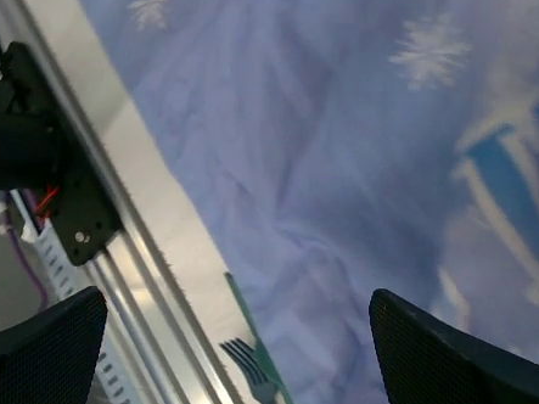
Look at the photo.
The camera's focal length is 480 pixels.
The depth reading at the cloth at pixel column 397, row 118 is 23.4 centimetres.
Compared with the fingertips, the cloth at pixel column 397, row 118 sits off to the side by 7.8 centimetres to the right.
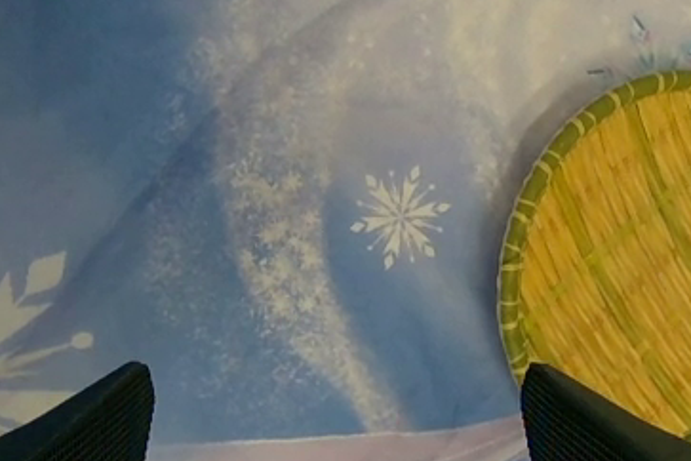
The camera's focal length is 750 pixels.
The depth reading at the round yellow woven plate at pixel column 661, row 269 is 34.5 centimetres.
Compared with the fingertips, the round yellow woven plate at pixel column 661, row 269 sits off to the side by 14.8 centimetres to the right.
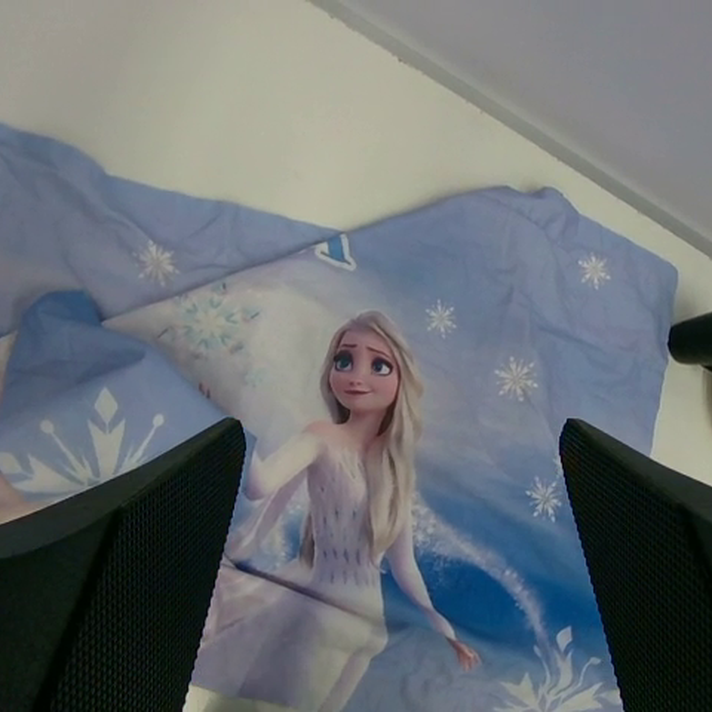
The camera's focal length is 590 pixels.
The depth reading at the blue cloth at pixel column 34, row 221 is 40.2 centimetres.
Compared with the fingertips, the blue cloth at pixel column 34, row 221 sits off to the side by 25.9 centimetres to the left.
